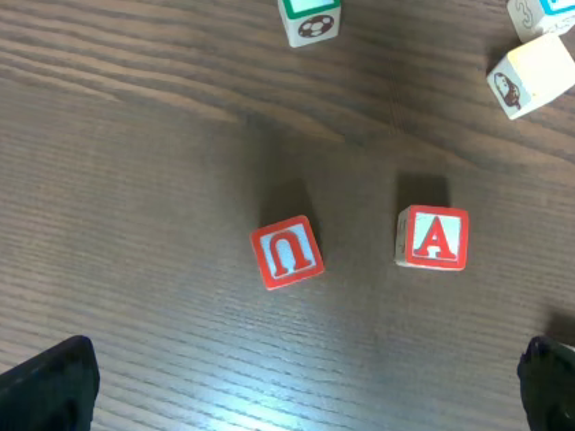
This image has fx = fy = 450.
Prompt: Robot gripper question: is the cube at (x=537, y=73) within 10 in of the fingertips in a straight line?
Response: yep

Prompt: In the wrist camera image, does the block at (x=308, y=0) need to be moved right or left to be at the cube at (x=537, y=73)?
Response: right

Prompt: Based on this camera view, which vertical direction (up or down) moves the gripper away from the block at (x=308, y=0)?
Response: down

